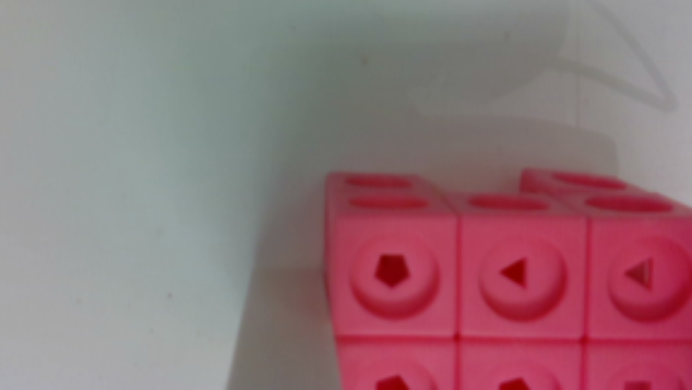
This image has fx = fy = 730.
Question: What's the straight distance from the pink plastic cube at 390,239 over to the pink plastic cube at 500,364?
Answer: 1.0 in.

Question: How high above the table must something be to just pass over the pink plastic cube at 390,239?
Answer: 1.4 in.

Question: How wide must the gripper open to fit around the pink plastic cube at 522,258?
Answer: 0.7 in.

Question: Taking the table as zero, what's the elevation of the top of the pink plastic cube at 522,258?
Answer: 1.4 in.

